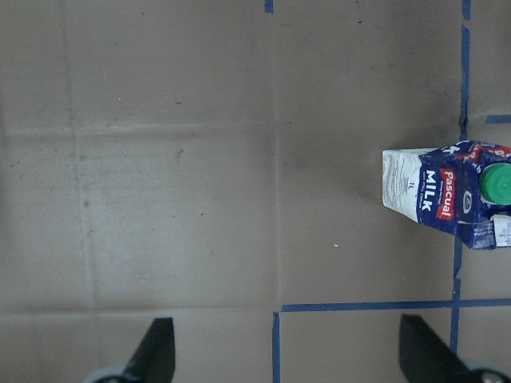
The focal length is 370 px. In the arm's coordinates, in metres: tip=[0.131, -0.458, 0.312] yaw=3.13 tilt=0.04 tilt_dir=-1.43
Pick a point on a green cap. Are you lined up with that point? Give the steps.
Green cap: at (496, 179)
Spot straight below the gripper: (270, 222)
Error right in the image ≈ 0.166 m
Error up in the image ≈ 0.056 m
Image right, in the arm's axes = (cos(yaw), sin(yaw)) = (cos(3.13), sin(3.13)) = (-1.000, 0.012)
Image up, in the arm's axes = (-sin(yaw), cos(yaw)) = (-0.012, -1.000)
Move = error right × image right + error up × image up = 0.166 × (-1.000, 0.012) + 0.056 × (-0.012, -1.000) = (-0.167, -0.054) m
Goal = tip + move = (0.131, -0.458) + (-0.167, -0.054) = (-0.036, -0.512) m
Distance to move = √((-0.167)² + (-0.054)²) = 0.176 m
Lined up (within 0.02 m)? 0.176 ≥ 0.02, so no
